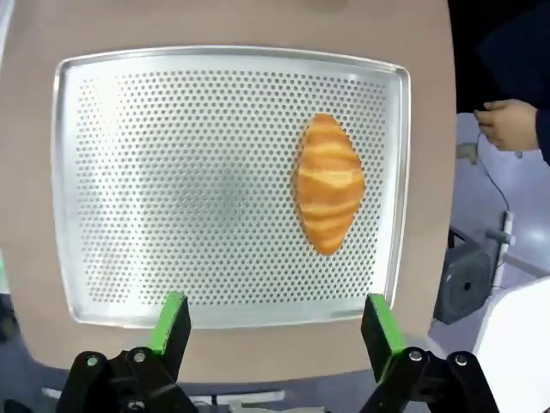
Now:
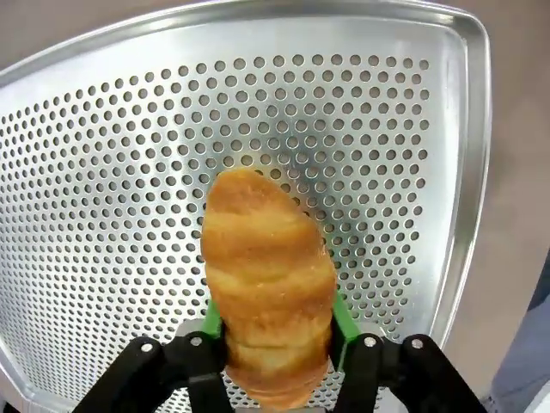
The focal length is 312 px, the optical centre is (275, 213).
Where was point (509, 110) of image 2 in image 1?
[420, 108]
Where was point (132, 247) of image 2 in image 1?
[253, 152]
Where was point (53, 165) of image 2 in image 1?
[215, 104]
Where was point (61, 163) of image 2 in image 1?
[221, 104]
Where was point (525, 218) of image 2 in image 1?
[434, 158]
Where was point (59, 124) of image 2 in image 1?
[225, 84]
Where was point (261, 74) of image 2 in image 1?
[324, 83]
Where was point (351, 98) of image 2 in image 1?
[356, 97]
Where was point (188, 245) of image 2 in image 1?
[283, 152]
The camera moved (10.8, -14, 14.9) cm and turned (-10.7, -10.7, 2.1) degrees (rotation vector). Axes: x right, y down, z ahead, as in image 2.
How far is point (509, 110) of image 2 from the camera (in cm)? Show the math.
In image 1: (420, 108)
Lens distortion: too large to triangulate
Estimated depth ≈ 12.2 cm
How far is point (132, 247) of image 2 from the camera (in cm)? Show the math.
In image 1: (253, 152)
Lens distortion: too large to triangulate
Estimated depth ≈ 15.4 cm
